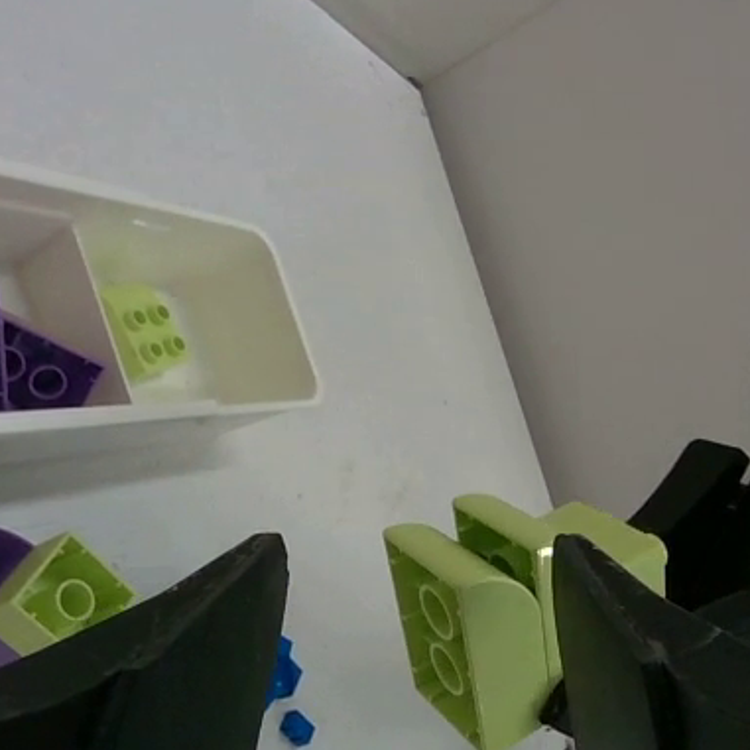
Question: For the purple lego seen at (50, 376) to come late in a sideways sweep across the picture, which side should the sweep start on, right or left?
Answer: right

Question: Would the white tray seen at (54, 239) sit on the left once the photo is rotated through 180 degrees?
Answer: no

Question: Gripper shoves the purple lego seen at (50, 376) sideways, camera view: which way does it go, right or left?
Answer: left

